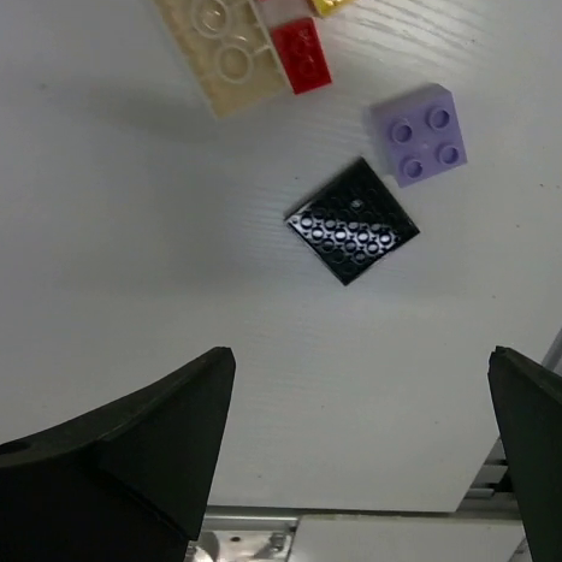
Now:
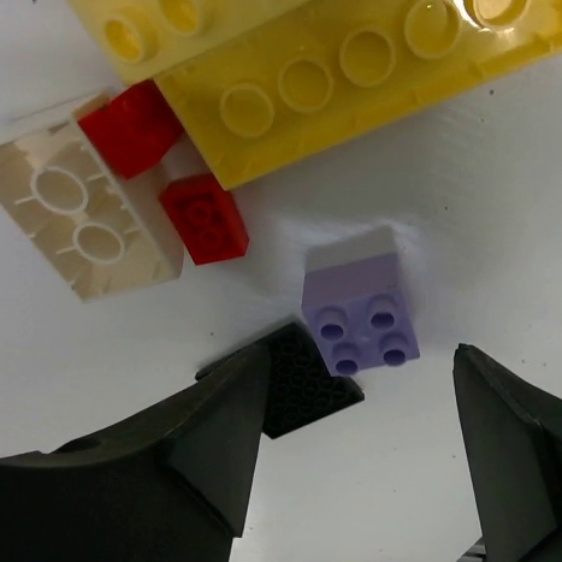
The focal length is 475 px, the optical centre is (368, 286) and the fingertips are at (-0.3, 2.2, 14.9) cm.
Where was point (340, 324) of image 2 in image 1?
[409, 125]
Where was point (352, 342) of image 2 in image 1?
[416, 149]
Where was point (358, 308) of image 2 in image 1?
[420, 115]
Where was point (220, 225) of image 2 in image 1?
[315, 56]
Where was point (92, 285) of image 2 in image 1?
[224, 103]
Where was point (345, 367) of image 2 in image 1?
[413, 171]
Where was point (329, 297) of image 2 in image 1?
[396, 110]
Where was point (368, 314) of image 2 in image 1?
[429, 116]
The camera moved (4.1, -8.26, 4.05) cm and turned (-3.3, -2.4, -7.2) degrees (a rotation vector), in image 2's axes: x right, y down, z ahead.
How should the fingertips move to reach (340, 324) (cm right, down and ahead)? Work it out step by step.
Match in image 1: (409, 125)
Lens distortion: small
Without the rotation = (409, 125) rotated by (3.3, 2.4, 7.2) degrees = (452, 101)
Disparity in y = 101 − 324 = -223 px
Pixels from centre = 101 − 286 = -185 px
Depth = (focal length × move down − pixels from centre × move ahead) ÷ disparity = (475 × (-8.26) − (-185) × 4.05) ÷ (-223) = (-3923.5 − (-749.25)) ÷ (-223) = -3174.25 ÷ (-223) = 14.2 cm
Right of the camera = (x − centre x) × depth ÷ focal length = (340 − 368) × 14.2 ÷ 475 = -0.8 cm
Down from the camera = (y − centre y) × depth ÷ focal length = (324 − 286) × 14.2 ÷ 475 = 1.1 cm
From the fingertips = (right, down, depth) − fingertips = (-0.8, 1.1, 14.2) − (-0.3, 2.2, 14.9) = (-0.5, -1.1, -0.7) cm
Between the fingers? maybe
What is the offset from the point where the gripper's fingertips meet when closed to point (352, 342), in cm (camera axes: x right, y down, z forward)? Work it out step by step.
Match in image 1: (416, 149)
Lens distortion: small
Without the rotation = (416, 149) rotated by (3.3, 2.4, 7.2) degrees = (456, 127)
Disparity in y = 127 − 342 = -215 px
Pixels from centre = 127 − 286 = -159 px
Depth = (focal length × move down − pixels from centre × move ahead) ÷ disparity = (475 × (-8.26) − (-159) × 4.05) ÷ (-215) = (-3923.5 − (-643.95)) ÷ (-215) = -3279.55 ÷ (-215) = 15.3 cm
Right of the camera = (x − centre x) × depth ÷ focal length = (352 − 368) × 15.3 ÷ 475 = -0.5 cm
Down from the camera = (y − centre y) × depth ÷ focal length = (342 − 286) × 15.3 ÷ 475 = 1.8 cm
From the fingertips = (right, down, depth) − fingertips = (-0.5, 1.8, 15.3) − (-0.3, 2.2, 14.9) = (-0.2, -0.4, 0.4) cm
Between the fingers? maybe
